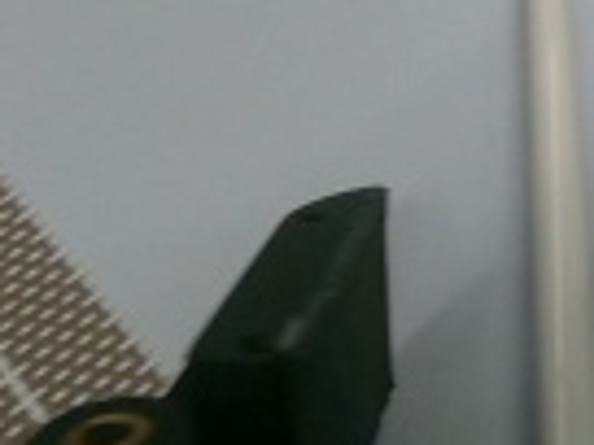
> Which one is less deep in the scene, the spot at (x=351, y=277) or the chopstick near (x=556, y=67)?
It's the spot at (x=351, y=277).
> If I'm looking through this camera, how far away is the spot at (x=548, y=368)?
106 millimeters or so.
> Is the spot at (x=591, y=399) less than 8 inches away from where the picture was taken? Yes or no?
yes
